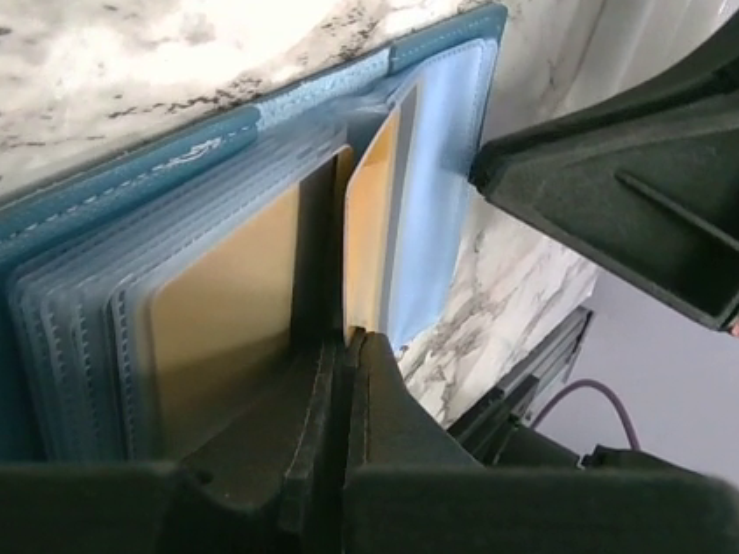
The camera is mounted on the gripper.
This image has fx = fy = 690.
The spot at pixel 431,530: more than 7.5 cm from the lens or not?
no
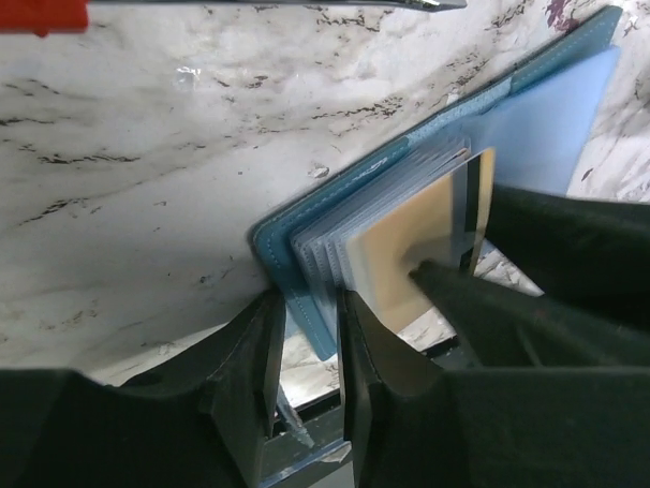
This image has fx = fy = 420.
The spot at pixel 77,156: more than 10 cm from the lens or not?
no
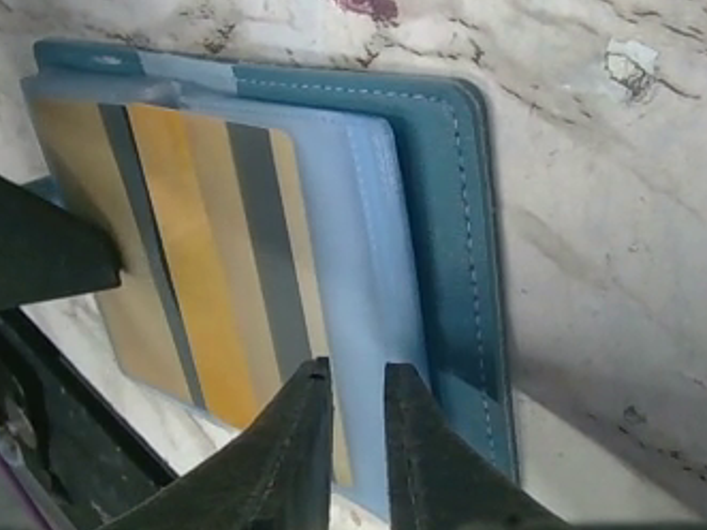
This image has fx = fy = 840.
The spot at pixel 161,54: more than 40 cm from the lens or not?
no
